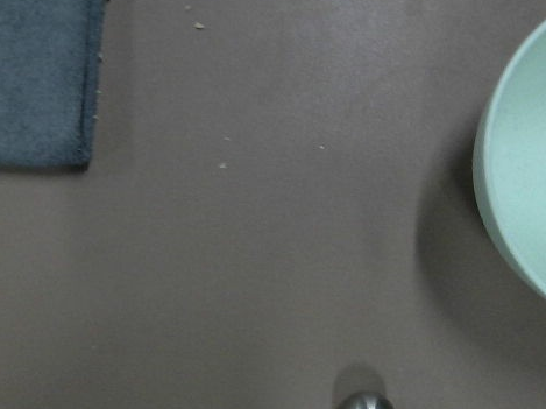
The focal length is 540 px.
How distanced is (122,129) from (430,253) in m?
0.154

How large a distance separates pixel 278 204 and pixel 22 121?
12.0cm

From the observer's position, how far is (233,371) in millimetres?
244

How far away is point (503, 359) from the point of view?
24.5 cm

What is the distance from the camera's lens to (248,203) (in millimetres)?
251

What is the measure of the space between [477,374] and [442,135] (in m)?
0.112

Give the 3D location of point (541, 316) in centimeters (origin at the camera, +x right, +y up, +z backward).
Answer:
(12.4, -5.2, -24.6)

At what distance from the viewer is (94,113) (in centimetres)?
25.2

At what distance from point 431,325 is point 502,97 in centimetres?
10.6

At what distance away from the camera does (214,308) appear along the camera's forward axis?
246mm

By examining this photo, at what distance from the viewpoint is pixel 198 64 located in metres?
0.256

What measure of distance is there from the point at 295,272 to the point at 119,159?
9.7cm

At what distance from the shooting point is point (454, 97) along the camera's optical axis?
0.255 meters

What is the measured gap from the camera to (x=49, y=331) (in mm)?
245

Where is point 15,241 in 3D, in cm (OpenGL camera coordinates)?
(-11.9, -1.7, -24.9)

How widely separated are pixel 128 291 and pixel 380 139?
137 mm

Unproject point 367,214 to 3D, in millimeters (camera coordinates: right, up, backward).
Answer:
(44, -5, -250)

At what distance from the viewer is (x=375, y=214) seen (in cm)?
25.0
